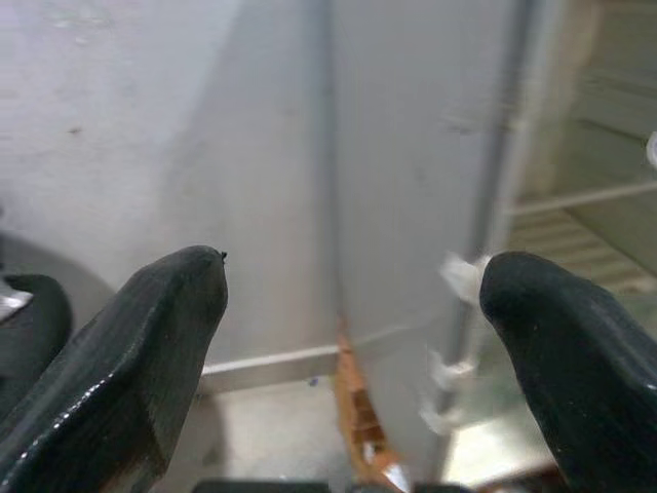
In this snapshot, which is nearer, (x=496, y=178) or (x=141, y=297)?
(x=141, y=297)

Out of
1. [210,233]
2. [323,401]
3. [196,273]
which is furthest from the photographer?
[323,401]

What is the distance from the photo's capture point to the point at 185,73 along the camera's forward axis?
0.632 metres

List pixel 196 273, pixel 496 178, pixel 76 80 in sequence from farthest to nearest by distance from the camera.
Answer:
pixel 76 80 > pixel 496 178 > pixel 196 273

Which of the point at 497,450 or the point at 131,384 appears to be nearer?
the point at 131,384

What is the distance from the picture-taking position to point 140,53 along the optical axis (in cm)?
60.7

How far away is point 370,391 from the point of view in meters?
0.764

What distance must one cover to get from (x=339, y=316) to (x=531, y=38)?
75.1 cm

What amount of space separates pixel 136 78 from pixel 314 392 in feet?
2.475

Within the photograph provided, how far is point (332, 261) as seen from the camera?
2.860 feet

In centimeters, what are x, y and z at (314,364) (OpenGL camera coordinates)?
(-3.5, -28.5, -100.4)

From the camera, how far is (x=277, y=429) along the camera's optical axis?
0.925 m

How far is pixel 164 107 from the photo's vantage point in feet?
2.143

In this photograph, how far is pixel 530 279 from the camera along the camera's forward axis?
0.083 meters

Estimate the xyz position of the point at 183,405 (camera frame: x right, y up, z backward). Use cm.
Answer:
(-2.7, -3.0, -7.9)

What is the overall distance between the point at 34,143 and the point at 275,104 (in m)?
0.378

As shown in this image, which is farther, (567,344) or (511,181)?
(511,181)

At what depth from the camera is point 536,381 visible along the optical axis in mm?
79

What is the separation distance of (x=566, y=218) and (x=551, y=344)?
2.416 ft

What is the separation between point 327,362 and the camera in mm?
1010

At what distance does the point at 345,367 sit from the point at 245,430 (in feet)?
0.902

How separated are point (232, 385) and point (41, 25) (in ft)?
2.537

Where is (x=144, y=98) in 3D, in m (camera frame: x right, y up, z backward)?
(-0.283, 0.226, -0.640)
